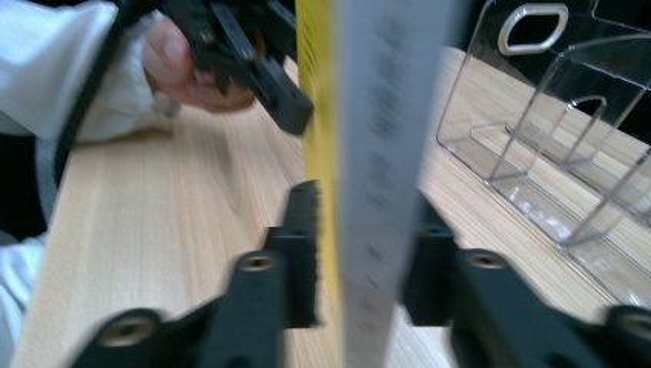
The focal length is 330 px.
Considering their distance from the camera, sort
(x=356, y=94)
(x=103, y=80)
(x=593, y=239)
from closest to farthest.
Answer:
1. (x=356, y=94)
2. (x=593, y=239)
3. (x=103, y=80)

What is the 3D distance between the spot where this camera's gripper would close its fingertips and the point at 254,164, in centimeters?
20.9

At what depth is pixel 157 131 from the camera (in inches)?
13.30

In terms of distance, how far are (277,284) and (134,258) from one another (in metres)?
0.195

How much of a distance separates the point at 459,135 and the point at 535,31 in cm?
11.5

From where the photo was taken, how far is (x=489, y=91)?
328 mm

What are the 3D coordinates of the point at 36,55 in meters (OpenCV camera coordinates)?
(-0.238, -0.107, 0.273)

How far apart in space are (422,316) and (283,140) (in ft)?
0.916

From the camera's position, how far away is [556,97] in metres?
0.261

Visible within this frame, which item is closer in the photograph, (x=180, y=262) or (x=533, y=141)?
(x=180, y=262)

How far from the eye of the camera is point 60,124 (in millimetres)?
298

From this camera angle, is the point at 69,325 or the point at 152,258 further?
the point at 152,258

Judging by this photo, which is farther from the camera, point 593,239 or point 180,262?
point 593,239

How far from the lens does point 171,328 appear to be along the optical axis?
6.1 centimetres

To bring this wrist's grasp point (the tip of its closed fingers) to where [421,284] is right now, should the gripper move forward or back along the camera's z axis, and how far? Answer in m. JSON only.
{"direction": "back", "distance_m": 0.034}

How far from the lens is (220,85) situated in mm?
198

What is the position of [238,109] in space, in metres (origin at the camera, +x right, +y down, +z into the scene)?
(-0.071, -0.063, 0.277)

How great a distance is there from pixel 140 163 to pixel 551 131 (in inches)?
14.30

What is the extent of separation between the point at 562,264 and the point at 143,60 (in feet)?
1.172

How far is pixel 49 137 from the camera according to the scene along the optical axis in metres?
0.307

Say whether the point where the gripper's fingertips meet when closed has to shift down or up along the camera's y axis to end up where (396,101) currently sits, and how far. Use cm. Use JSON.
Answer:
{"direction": "up", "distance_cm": 2.1}

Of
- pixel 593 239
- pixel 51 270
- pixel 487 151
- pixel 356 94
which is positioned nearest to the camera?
pixel 356 94

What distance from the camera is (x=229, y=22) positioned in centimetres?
18.8

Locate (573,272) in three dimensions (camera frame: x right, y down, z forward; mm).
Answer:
(178, 62, 236)

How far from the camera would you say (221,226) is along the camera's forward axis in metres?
0.245

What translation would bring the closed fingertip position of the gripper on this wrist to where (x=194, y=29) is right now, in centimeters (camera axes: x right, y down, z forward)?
(-8.1, -9.5, 7.2)

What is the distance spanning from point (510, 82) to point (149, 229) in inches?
13.82
